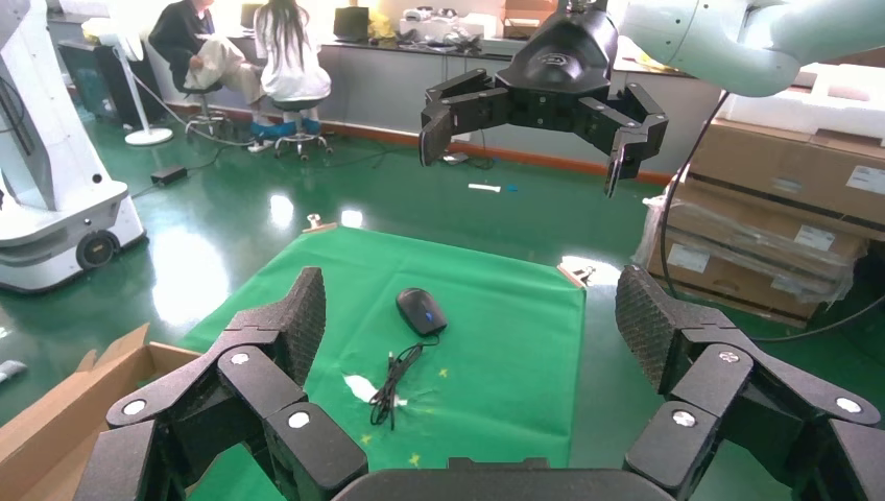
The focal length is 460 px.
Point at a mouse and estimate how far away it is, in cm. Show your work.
Position in the image: (421, 309)
Edges: (406, 322), (436, 300)
Apparent size = √((436 − 406)² + (322 − 300)²) = 37 px
Real size ≈ 6.2 cm
Distance = focal length × real size / apparent size = 460 × 6.2 / 37 = 77.1 cm
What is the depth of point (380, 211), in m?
2.89
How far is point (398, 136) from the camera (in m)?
3.85
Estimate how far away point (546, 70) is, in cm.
34.5
